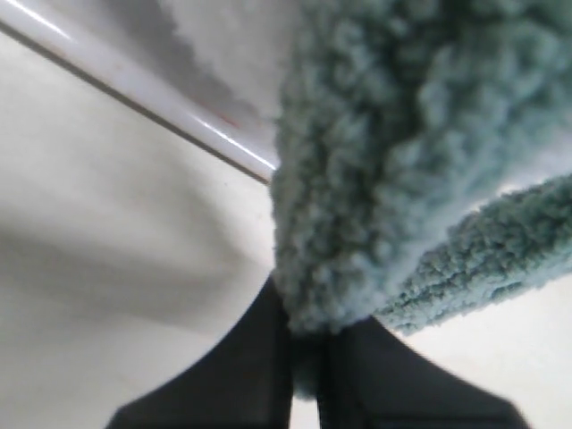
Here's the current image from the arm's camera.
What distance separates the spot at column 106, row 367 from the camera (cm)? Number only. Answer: 12.7
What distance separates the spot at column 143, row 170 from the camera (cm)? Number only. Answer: 12.1
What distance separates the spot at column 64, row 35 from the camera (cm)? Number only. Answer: 10.3
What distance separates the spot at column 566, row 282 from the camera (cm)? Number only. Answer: 32.3
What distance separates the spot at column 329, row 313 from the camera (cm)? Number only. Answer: 8.2
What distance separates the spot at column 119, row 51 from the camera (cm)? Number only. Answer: 11.1
